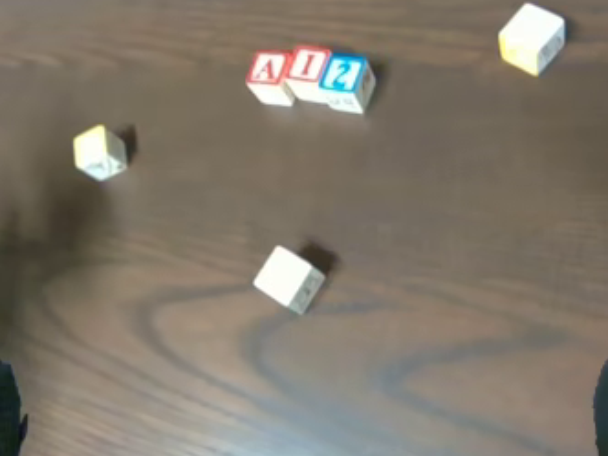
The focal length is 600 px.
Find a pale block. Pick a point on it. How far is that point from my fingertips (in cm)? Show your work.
Where the fingertips would meet: pixel (297, 404), depth ≈ 9.5 cm
Pale block: pixel (347, 81), depth ≈ 42.6 cm
Ahead = object depth - fingertip depth = 42.6 - 9.5 = 33.1 cm
Right of the fingertips ≈ 3.5 cm
Down from the fingertips ≈ -11.0 cm
Straight-line distance = √(ahead² + right² + down²) = √(33.1² + 3.5² + (-11.0)²) = 35.1 cm
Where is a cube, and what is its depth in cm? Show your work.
Pixel: (533, 32)
Opposite edges: (517, 66), (545, 11)
Span in pixels = √((545 - 517)² + (66 - 11)²) = 62 px
Real span ≈ 3.9 cm
Distance = focal length · real span / span in pixels = 600 · 3.9 / 62 = 37.7 cm
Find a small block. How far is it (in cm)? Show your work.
Pixel: (103, 158)
Opposite edges: (87, 130), (110, 176)
Span in pixels = √((110 - 87)² + (176 - 130)²) = 51 px
Real span ≈ 4.3 cm
Distance = focal length · real span / span in pixels = 600 · 4.3 / 51 = 50.6 cm
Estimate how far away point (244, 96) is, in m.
0.496
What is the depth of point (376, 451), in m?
0.351
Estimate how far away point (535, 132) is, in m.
0.393
